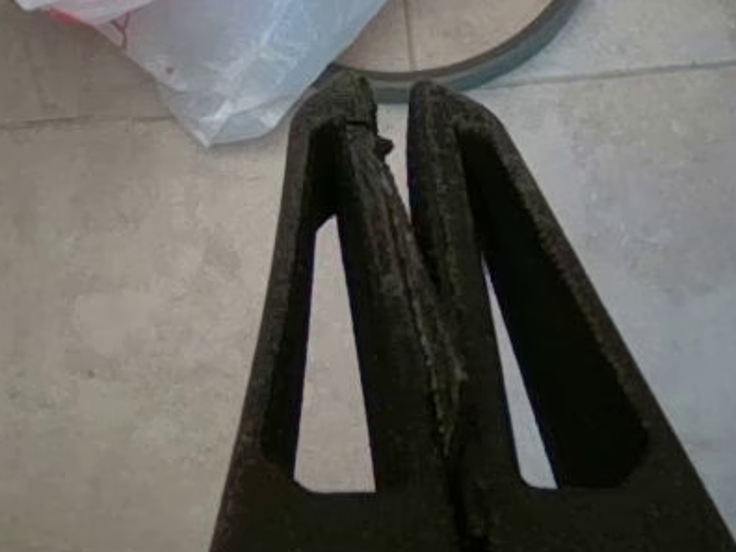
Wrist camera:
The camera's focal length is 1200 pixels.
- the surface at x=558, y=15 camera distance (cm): 67.5
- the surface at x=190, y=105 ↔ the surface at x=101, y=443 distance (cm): 18.7
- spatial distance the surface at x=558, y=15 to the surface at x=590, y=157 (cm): 8.2
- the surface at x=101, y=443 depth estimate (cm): 64.6
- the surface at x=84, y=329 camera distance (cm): 65.4
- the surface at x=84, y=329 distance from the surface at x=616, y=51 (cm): 33.7
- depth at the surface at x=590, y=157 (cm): 67.6
